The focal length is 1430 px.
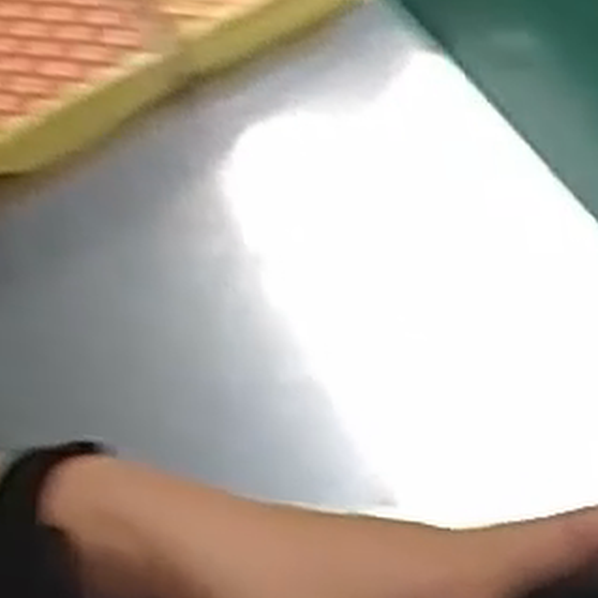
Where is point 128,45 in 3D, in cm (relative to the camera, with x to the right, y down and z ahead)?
(-6.8, -10.2, 58.7)

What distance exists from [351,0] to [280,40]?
3.6cm

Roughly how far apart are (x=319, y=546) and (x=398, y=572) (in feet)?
0.08

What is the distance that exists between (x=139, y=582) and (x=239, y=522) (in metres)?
0.03

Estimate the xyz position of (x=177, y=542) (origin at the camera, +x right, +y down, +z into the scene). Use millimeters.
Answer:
(-34, 68, 399)

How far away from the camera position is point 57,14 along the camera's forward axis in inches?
23.60

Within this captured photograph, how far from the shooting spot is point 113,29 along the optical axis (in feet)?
1.94

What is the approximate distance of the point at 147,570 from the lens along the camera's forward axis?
1.328 feet

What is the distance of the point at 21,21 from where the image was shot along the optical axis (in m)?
0.60

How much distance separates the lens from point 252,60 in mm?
607

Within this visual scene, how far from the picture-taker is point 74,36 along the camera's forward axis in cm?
59.3

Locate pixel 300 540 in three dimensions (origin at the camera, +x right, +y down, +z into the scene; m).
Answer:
(0.001, 0.069, 0.404)

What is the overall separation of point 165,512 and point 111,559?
2.1 cm

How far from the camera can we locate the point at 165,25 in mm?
589

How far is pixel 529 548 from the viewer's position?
0.40m

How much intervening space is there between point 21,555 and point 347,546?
3.77 inches

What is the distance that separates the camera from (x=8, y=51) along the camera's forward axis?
591 millimetres
